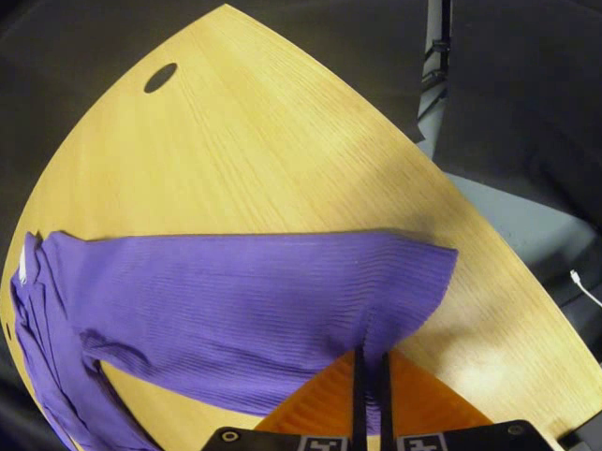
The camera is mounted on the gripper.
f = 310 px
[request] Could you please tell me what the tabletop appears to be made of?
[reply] The tabletop appears to be made of light-coloured wood or a wood-look laminate.
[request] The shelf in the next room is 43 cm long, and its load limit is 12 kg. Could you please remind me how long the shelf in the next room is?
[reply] It is 43 cm long.
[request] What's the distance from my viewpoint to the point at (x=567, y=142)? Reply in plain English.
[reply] Depth: 17.6 inches.
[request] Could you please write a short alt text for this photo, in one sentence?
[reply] A gripper with orange fingers reaches over a purple ribbed garment spread on a pale wooden table.
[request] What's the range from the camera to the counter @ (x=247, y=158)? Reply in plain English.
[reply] Somewhere near 8.2 inches.
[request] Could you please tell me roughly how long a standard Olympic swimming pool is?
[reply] A standard Olympic swimming pool is 50 metres long.
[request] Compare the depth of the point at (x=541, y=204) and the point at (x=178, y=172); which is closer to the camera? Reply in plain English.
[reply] Pretty sure it's the point at (x=178, y=172).
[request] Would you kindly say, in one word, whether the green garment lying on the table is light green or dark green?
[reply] Purple
